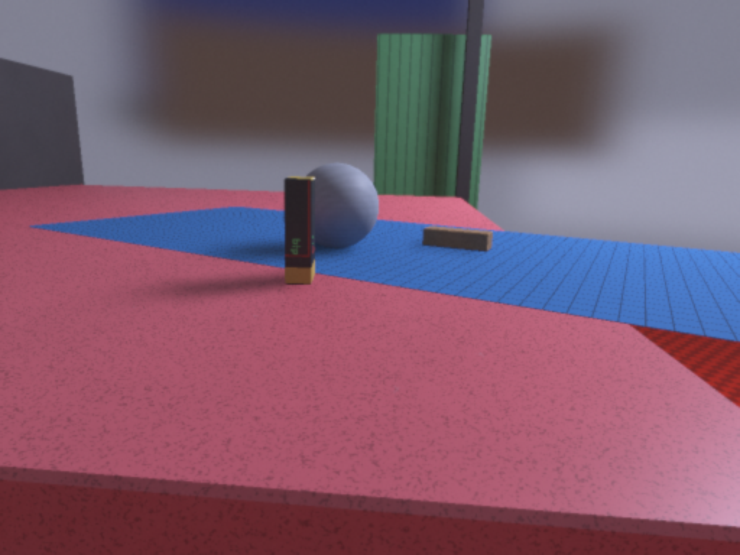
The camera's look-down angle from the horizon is 14°.
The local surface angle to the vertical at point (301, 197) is 0°.
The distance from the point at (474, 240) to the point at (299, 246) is 7.0 inches.
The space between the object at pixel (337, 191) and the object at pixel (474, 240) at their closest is 1.8 inches.
